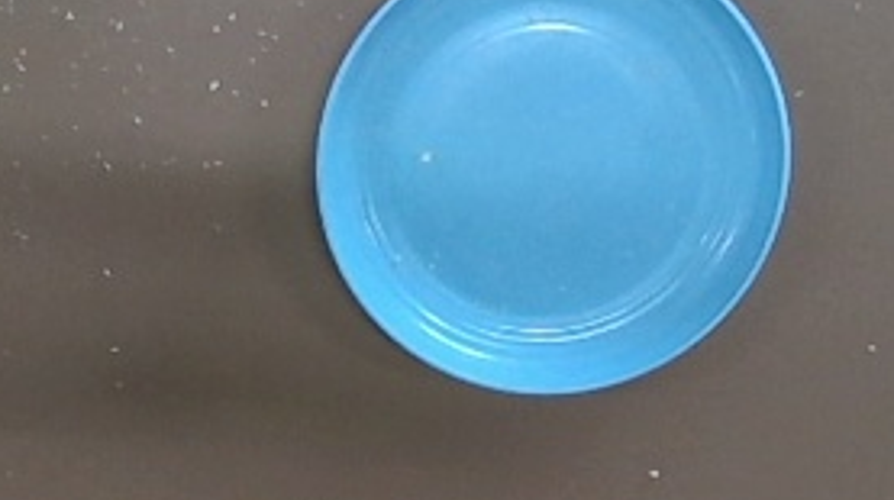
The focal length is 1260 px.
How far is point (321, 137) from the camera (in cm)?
51.8
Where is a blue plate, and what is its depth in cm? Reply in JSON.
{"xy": [556, 124], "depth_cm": 53.5}
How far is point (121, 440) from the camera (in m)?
0.576
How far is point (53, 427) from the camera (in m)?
0.574
